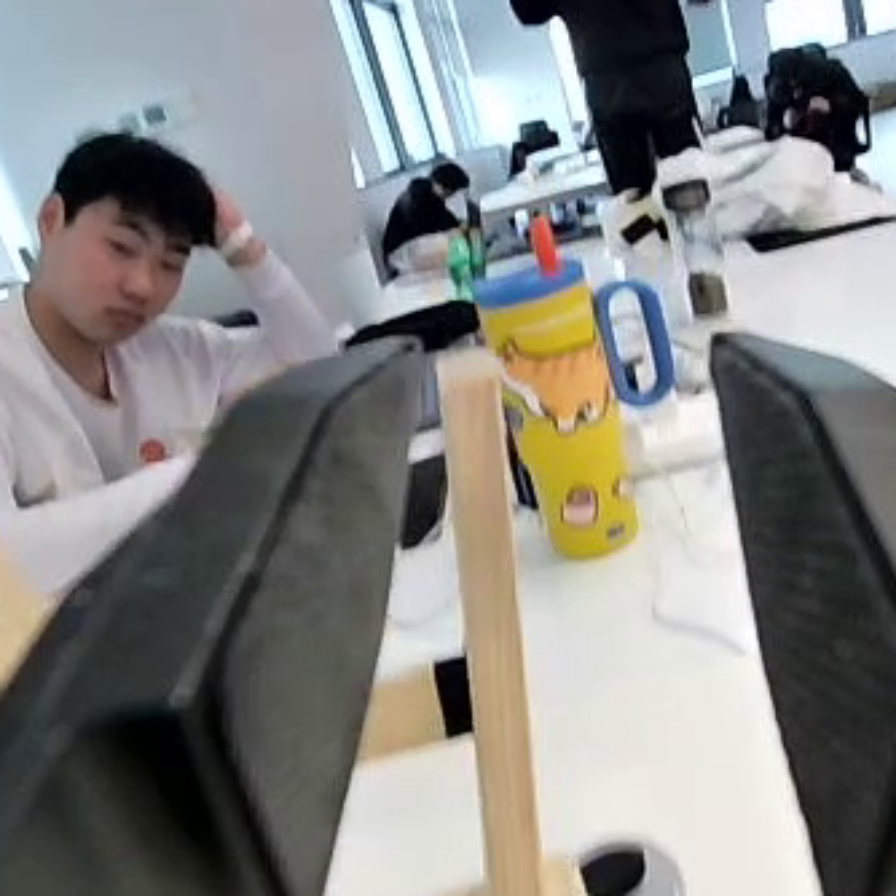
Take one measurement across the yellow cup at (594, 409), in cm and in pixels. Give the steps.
Physical size ≈ 20.7 cm
Opposite edges: (560, 273), (628, 541)
Apparent size = √((628 - 560)² + (541 - 273)²) = 276 px
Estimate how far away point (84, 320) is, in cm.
100.2
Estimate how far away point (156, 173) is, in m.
1.012
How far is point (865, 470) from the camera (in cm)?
6.3
